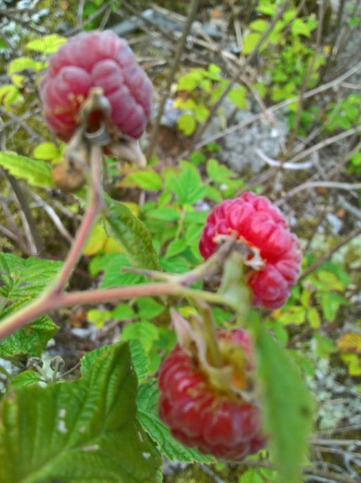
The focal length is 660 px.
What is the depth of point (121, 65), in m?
0.09
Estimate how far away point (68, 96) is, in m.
0.09
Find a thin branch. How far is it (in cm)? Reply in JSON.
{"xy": [85, 221], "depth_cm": 8.3}
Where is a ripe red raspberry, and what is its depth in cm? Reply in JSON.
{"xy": [210, 406], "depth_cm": 9.2}
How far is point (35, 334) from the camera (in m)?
0.13
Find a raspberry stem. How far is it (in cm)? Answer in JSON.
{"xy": [210, 335], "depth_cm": 8.7}
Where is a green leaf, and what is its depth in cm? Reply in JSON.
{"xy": [161, 429], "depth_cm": 12.5}
